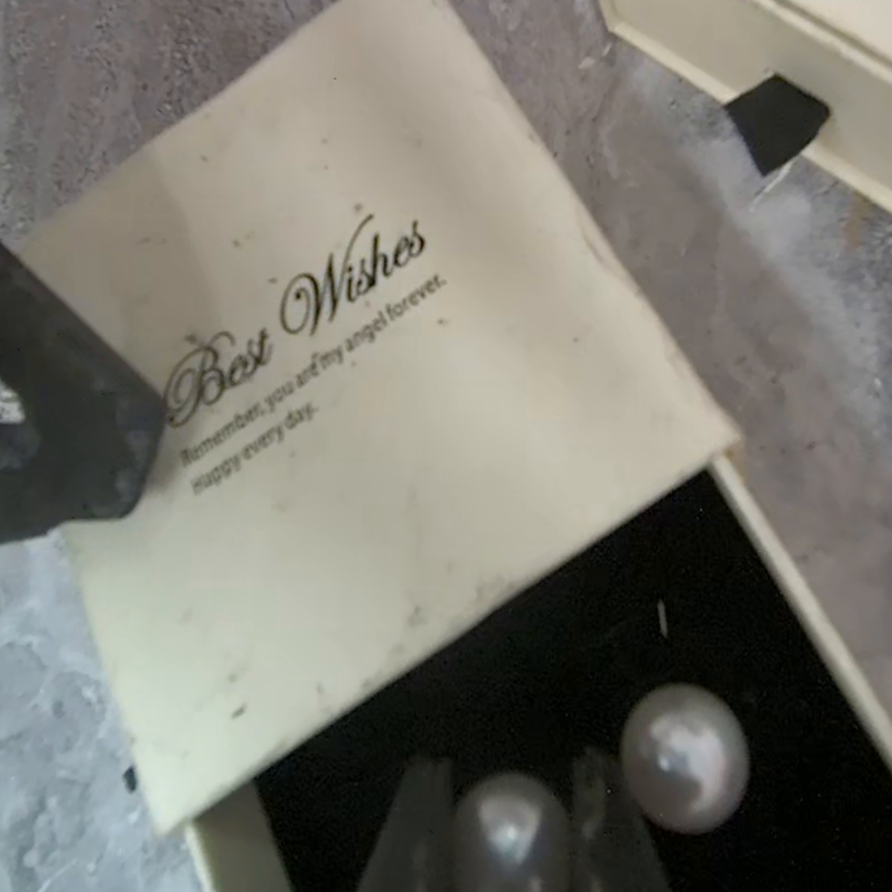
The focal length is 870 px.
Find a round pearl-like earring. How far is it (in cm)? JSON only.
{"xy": [511, 823], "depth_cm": 7.9}
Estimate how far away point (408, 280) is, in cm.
11.0
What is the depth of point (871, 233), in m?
0.132
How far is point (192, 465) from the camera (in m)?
0.110
